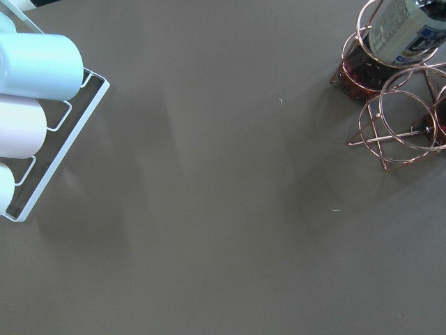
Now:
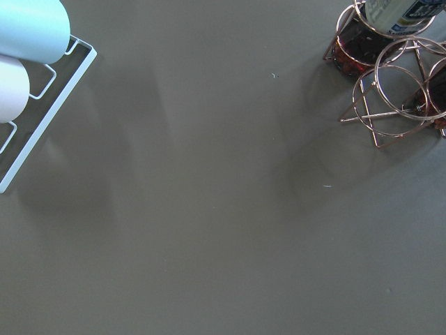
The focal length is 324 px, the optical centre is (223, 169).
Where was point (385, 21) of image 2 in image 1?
[389, 52]
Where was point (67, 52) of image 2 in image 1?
[82, 85]
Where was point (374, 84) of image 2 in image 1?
[379, 115]
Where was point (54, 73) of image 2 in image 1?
[69, 106]
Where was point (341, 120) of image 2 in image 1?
[349, 144]
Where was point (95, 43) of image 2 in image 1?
[107, 75]
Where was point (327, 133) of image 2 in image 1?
[336, 157]
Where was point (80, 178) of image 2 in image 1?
[96, 205]
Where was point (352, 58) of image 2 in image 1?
[358, 84]
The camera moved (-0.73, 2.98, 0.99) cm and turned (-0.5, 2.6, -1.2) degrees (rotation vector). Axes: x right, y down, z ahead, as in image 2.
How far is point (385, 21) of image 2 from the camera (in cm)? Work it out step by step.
In image 1: (389, 52)
Lens distortion: small
Corrected for the turn = (389, 52) rotated by (0.5, -2.6, 1.2) degrees = (374, 55)
Disparity in y = 55 − 21 = 34 px
Pixels from centre = 55 − 169 = -114 px
Depth = (focal length × move down − pixels from centre × move ahead) / disparity = (324 × 2.98 − (-114) × 0.99) / 34 = (965.52 − (-112.86)) / 34 = 1078.38 / 34 = 31.7 cm
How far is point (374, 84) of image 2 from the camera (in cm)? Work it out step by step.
In image 1: (379, 115)
Lens distortion: small
Corrected for the turn = (379, 115) rotated by (0.5, -2.6, 1.2) degrees = (363, 116)
Disparity in y = 116 − 84 = 32 px
Pixels from centre = 116 − 169 = -53 px
Depth = (focal length × move down − pixels from centre × move ahead) / disparity = (324 × 2.98 − (-53) × 0.99) / 32 = (965.52 − (-52.47)) / 32 = 1017.99 / 32 = 31.8 cm
